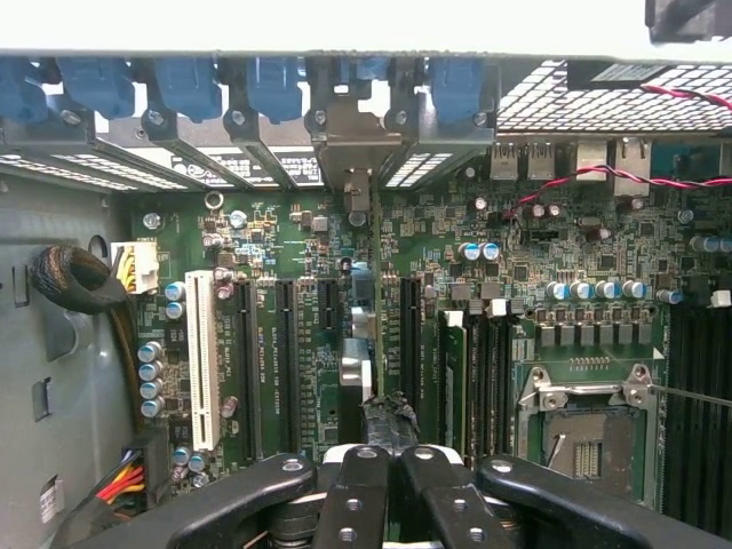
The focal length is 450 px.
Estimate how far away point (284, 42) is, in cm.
7.2
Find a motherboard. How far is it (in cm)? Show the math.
Position in the image: (515, 320)
Endpoints: (138, 317), (668, 334)
Apparent size = √((668 − 138)² + (334 − 317)²) = 530 px
Physical size ≈ 27.4 cm
Distance from the camera = focal length × physical size ÷ apparent size = 450 × 27.4 ÷ 530 = 23.3 cm
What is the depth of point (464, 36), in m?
0.073
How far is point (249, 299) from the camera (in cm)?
22.1
